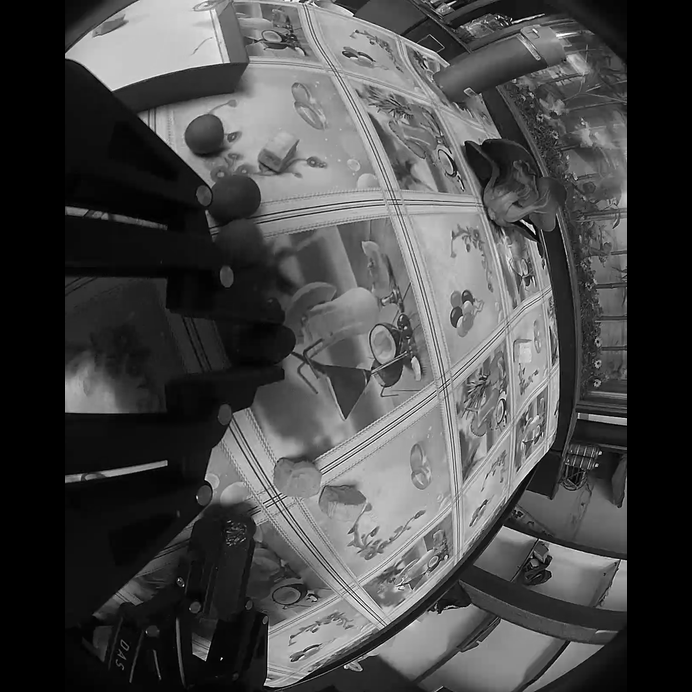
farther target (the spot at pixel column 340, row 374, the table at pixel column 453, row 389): table at pixel column 453, row 389
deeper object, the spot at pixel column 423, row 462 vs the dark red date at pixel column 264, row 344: spot at pixel column 423, row 462
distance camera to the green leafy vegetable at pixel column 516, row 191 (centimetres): 20.3
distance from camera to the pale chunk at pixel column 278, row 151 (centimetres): 10.7
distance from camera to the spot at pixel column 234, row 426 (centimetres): 12.0
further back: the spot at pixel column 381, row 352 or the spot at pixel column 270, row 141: spot at pixel column 381, row 352
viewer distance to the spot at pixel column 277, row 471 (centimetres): 12.7
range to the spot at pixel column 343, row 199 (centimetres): 14.8
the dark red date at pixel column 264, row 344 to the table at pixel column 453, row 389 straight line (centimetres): 16.8
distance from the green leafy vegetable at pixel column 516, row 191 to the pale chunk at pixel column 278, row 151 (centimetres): 24.7
